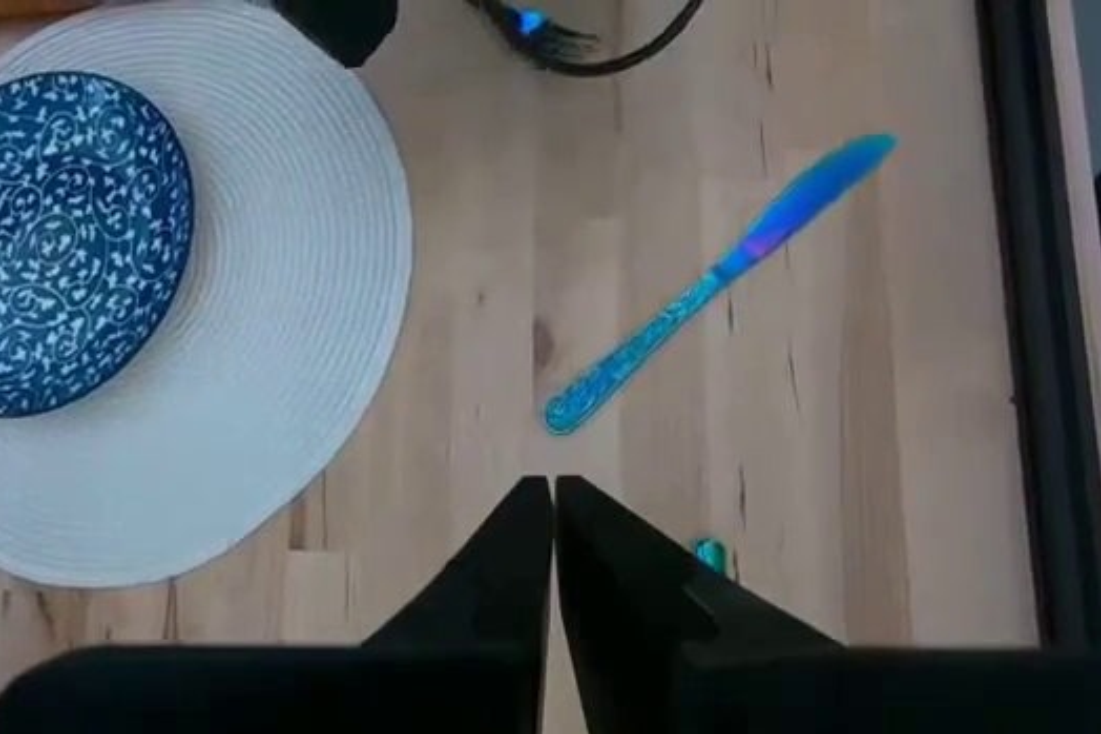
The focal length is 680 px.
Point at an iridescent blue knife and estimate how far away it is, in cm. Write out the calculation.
Pixel: (845, 167)
Opposite edges: (547, 424), (880, 135)
Size in pixels = √((880 - 547)² + (424 - 135)²) = 441 px
Physical size ≈ 22.7 cm
Depth = focal length × physical size / size in pixels = 680 × 22.7 / 441 = 35.0 cm
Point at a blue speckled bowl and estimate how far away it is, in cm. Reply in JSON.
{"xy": [38, 232], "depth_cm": 41.8}
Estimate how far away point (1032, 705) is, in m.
0.035
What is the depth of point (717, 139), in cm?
36.2
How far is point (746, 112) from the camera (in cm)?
36.1
